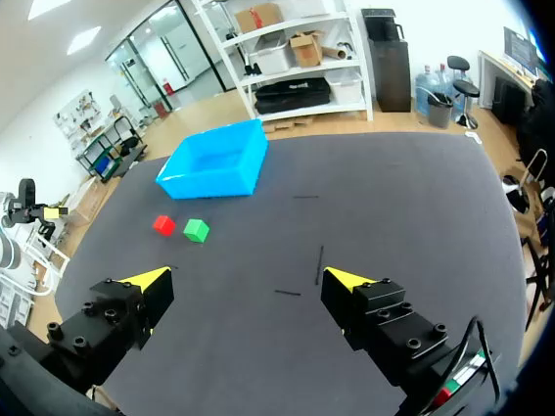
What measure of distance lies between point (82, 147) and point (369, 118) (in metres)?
4.965

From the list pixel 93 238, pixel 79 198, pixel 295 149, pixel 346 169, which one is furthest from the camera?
pixel 79 198

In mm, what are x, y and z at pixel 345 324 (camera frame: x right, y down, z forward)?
(33, 54, 82)

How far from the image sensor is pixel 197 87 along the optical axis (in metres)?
3.311

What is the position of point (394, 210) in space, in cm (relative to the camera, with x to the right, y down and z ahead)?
(18.0, 0.6, 28.1)

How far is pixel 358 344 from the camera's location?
0.067m

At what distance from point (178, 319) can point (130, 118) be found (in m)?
4.835

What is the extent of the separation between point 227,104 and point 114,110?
9.320 ft

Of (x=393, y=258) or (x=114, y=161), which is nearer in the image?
(x=393, y=258)

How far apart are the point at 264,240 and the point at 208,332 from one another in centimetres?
16.6

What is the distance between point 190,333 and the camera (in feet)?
0.811

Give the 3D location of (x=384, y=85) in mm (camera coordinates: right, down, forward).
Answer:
(969, -1043, 1407)

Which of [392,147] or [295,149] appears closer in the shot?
[392,147]

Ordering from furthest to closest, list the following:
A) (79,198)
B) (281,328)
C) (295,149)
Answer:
(79,198)
(295,149)
(281,328)

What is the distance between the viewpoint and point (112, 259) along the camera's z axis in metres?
0.391

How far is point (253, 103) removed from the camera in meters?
1.857

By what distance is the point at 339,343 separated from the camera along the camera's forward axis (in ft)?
0.650

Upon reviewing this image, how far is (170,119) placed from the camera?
333.0 cm

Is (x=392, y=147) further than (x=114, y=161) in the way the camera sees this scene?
No

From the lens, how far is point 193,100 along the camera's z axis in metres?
3.517

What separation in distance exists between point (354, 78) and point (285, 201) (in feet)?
5.402

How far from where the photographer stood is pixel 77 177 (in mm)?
2655

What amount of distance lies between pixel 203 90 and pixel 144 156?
177.7cm
